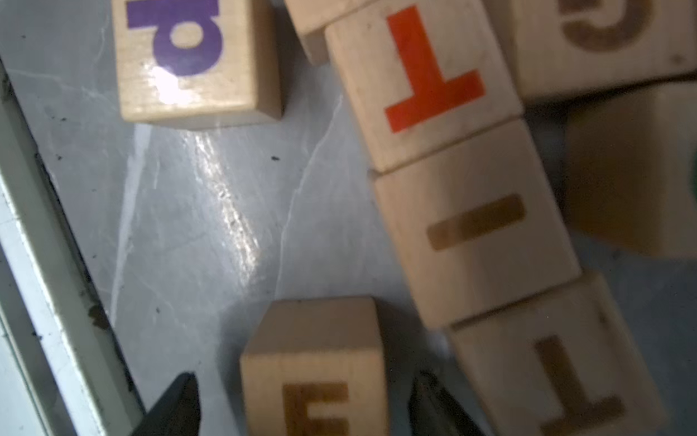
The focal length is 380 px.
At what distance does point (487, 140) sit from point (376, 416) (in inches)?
2.14

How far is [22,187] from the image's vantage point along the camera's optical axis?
10.3 centimetres

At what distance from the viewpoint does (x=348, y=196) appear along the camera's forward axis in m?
0.103

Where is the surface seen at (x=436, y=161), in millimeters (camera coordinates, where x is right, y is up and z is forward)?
(16, 10, 73)

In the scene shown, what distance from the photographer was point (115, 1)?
0.216 ft

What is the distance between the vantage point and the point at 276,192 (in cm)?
10.2

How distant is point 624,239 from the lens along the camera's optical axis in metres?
0.084

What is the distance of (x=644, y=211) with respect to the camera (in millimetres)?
78

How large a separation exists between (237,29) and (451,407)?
3.35 inches

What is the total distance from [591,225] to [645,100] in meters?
0.029

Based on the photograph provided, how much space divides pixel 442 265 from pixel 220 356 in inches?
2.77

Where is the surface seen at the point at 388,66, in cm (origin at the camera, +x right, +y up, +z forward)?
(0.7, 2.7, 7.0)

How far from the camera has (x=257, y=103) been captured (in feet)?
0.236

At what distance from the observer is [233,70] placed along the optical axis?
0.069 metres

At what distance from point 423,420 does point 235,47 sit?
0.086 metres

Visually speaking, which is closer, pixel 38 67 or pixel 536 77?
pixel 536 77

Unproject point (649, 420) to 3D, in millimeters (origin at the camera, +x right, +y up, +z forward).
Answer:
(54, -34, 81)

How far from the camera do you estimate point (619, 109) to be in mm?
81

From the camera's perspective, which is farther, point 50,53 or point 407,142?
point 50,53

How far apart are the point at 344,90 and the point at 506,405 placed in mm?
64

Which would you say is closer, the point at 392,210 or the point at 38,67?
the point at 392,210
